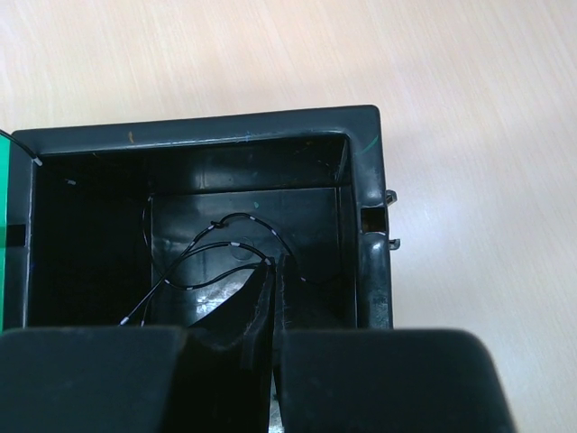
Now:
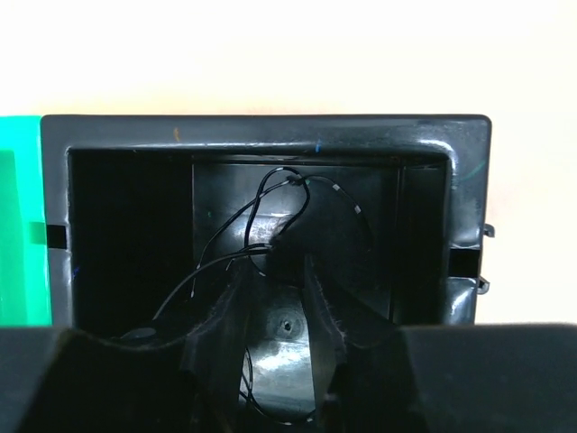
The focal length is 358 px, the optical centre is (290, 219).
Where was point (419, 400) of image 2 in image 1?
on the gripper
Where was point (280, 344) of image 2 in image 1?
hidden
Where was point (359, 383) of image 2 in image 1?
on the gripper
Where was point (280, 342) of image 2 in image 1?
hidden
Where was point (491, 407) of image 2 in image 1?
on the gripper
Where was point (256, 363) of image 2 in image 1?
hidden
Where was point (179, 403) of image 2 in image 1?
on the gripper
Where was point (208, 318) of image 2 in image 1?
on the gripper
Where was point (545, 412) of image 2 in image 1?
on the gripper
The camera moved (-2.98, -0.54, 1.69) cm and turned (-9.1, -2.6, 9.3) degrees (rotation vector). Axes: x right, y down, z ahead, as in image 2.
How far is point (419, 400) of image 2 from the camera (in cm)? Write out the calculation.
Same point in image 1: it moves with the camera, so can't triangulate
Depth ≈ 3.0 cm
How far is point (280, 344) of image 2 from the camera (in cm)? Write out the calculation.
Same point in image 1: hidden, so can't triangulate
Depth ≈ 17.5 cm
